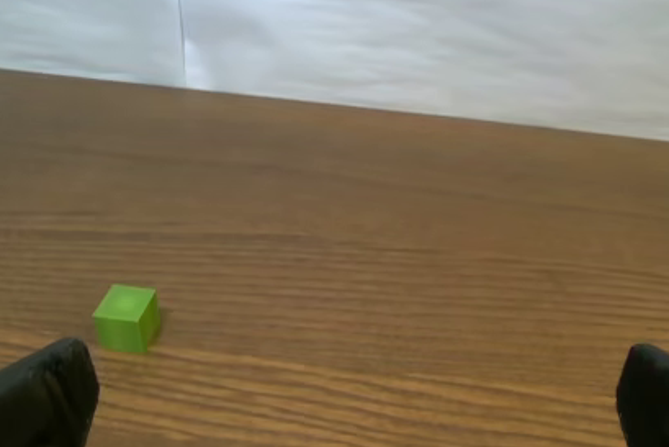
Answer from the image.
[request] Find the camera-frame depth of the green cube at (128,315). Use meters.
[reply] The camera is 0.294m from the green cube at (128,315).
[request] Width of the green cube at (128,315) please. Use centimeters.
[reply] roughly 3.5cm
